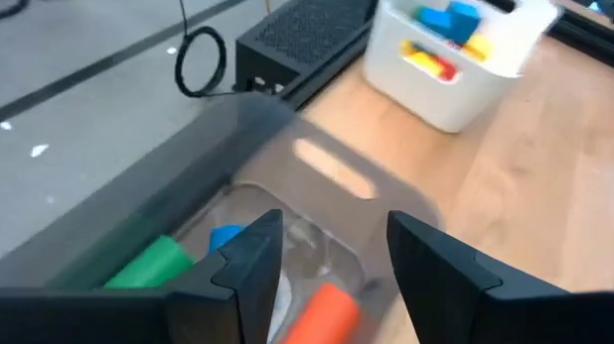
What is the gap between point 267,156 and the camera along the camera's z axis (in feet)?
0.872

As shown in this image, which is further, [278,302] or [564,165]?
[564,165]

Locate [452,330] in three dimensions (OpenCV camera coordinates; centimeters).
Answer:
(3.1, 3.4, 6.8)

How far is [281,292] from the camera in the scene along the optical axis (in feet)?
0.684

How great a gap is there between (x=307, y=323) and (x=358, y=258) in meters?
0.072

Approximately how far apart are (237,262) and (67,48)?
1.866 m

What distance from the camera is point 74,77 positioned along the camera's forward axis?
1371 mm

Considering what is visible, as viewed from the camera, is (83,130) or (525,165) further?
(83,130)

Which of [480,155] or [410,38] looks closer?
[410,38]

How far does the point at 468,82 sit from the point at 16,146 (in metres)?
1.474

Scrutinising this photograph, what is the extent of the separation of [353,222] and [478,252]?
6.83 inches

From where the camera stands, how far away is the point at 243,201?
238mm

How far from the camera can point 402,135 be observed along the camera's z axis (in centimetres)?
31.0

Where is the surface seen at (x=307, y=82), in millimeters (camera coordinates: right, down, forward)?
(0, -83, 300)

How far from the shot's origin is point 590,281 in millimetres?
257

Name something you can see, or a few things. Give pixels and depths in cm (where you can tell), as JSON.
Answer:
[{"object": "blue block", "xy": [224, 238]}, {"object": "green cylinder", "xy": [148, 267], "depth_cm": 17.0}, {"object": "orange-red cylinder", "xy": [324, 309], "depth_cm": 17.6}]

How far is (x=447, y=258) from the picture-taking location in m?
0.071

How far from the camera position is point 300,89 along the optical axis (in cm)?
29.2
